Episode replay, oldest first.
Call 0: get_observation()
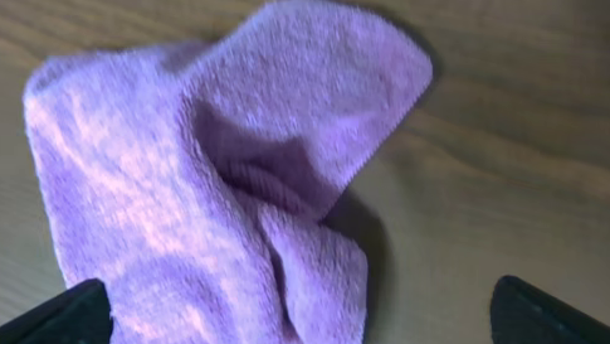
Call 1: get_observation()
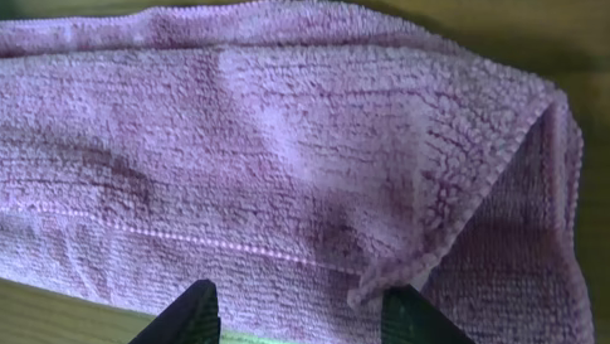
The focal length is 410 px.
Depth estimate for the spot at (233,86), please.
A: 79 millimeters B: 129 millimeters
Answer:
B
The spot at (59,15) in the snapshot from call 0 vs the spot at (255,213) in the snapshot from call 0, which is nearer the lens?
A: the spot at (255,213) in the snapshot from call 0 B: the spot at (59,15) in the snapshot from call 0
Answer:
A
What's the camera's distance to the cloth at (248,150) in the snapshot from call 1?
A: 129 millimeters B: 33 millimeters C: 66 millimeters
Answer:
A
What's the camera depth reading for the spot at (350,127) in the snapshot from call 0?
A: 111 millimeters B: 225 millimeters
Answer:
B
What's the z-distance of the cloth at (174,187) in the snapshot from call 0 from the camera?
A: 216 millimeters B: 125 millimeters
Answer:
A
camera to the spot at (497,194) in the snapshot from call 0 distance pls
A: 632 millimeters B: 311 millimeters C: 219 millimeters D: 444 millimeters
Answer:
C
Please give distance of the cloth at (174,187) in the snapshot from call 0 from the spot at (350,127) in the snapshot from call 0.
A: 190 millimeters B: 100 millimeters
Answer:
B
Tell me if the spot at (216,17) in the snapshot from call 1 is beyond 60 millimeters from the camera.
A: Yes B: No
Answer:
A
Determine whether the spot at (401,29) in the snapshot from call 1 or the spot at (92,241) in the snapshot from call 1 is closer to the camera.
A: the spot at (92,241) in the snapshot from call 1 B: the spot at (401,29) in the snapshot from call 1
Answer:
B
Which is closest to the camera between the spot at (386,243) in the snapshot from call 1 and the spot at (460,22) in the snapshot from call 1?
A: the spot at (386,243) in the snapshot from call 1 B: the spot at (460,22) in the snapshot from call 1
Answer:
A
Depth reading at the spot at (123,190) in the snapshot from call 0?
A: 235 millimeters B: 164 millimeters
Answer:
A
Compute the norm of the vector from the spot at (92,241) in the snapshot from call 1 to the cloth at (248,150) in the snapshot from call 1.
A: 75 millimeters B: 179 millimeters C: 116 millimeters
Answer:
A
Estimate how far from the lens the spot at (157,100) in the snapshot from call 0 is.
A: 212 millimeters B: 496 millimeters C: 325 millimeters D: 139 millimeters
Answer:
A
